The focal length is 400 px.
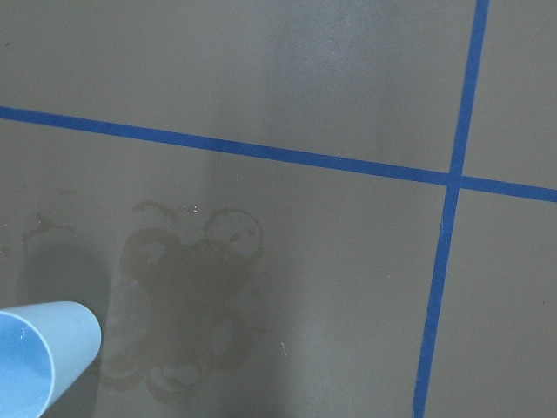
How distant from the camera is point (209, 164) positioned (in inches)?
12.77

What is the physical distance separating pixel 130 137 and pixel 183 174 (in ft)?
0.17

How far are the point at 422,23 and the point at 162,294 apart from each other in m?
0.30

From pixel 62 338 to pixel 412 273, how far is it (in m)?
0.26

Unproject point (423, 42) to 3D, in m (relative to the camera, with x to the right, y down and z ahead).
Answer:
(0.116, -0.132, 0.321)

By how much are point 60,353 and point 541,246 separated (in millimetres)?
356

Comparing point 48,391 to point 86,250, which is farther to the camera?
point 86,250

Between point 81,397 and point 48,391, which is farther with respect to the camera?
point 81,397

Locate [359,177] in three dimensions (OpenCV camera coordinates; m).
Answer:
(0.064, -0.024, 0.321)

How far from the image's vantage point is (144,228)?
12.80 inches

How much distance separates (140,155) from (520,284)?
0.32 meters

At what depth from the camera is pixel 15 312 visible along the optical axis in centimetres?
24.6

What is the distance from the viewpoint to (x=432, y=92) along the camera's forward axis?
32.0cm

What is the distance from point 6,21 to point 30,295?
229 mm

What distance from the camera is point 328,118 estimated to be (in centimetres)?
32.2

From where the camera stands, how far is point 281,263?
0.32 metres

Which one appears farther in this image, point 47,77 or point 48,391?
point 47,77

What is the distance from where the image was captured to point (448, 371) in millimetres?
316

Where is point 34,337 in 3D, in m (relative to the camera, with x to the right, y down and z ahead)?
(-0.191, 0.102, 0.313)

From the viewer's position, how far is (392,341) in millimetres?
317

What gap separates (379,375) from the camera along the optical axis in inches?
12.49
